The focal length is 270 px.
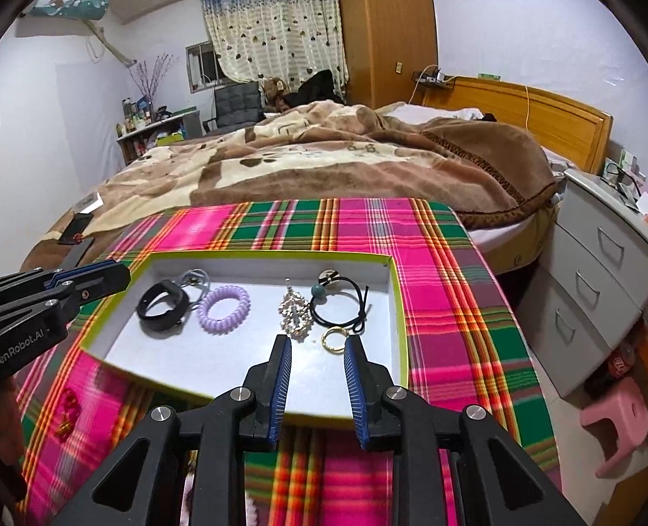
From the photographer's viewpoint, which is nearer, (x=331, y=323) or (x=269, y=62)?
(x=331, y=323)

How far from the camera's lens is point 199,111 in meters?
2.088

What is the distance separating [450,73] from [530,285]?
1550 millimetres

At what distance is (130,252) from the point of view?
342 mm

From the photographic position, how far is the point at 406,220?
359mm

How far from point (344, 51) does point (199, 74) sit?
1.424 m

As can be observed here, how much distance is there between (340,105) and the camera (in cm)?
128.0

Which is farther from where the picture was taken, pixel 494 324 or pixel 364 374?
pixel 494 324

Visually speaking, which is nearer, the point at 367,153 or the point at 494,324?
the point at 494,324

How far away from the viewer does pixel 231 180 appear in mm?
703

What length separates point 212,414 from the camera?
64 millimetres

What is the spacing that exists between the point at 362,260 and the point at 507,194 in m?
0.567

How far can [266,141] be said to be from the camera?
101.0cm

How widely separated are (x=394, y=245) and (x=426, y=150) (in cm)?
70.6

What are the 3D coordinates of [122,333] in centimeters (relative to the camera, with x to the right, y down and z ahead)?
(-21.3, 7.2, 21.3)

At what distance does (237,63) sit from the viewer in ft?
6.118

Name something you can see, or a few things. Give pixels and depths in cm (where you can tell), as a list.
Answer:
- grey nightstand [596, 272]
- teal bead [318, 292]: 23.9 cm
- gold brooch [295, 312]: 22.5 cm
- brown blanket [318, 160]: 74.2 cm
- grey hair tie [197, 278]
- purple coil tie [224, 308]

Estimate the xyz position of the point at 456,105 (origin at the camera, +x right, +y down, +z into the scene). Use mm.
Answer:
(853, -1024, 1326)
